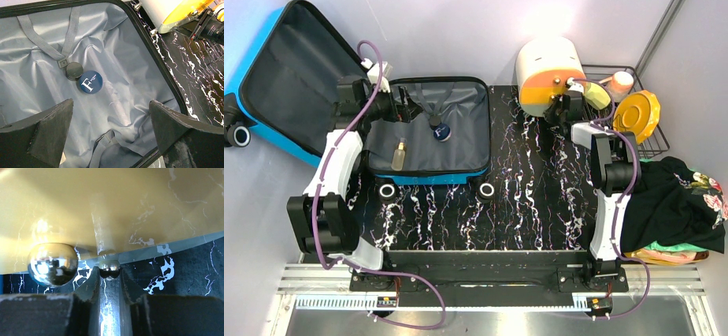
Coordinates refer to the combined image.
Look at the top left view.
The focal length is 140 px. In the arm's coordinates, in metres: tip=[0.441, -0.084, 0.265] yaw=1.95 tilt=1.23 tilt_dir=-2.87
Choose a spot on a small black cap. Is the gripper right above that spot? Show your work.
Small black cap: at (74, 71)
Where the gripper would land: (83, 121)
Gap right in the picture ~ -0.039 m
Gap up in the picture ~ 0.125 m
Picture right, in the arm's axes = (cos(yaw), sin(yaw)) = (cos(1.95), sin(1.95)) = (-0.370, 0.929)
Picture up, in the arm's axes = (-sin(yaw), cos(yaw)) = (-0.929, -0.370)
Move = gap right * picture right + gap up * picture up = -0.039 * (-0.370, 0.929) + 0.125 * (-0.929, -0.370) = (-0.102, -0.082) m
Target = tip + move = (0.441, -0.084) + (-0.102, -0.082) = (0.339, -0.166) m
Length of the move = sqrt((-0.102)**2 + (-0.082)**2) = 0.131 m
Lined up (within 0.02 m)? 0.131 >= 0.02, so no
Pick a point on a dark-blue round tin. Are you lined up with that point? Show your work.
Dark-blue round tin: at (90, 82)
Where the gripper would land: (83, 121)
Gap right in the picture ~ 0.005 m
Gap up in the picture ~ 0.099 m
Picture right, in the arm's axes = (cos(yaw), sin(yaw)) = (cos(1.95), sin(1.95)) = (-0.370, 0.929)
Picture up, in the arm's axes = (-sin(yaw), cos(yaw)) = (-0.929, -0.370)
Move = gap right * picture right + gap up * picture up = 0.005 * (-0.370, 0.929) + 0.099 * (-0.929, -0.370) = (-0.094, -0.032) m
Target = tip + move = (0.441, -0.084) + (-0.094, -0.032) = (0.347, -0.116) m
Length of the move = sqrt((-0.094)**2 + (-0.032)**2) = 0.099 m
Lined up (within 0.02 m)? 0.099 >= 0.02, so no
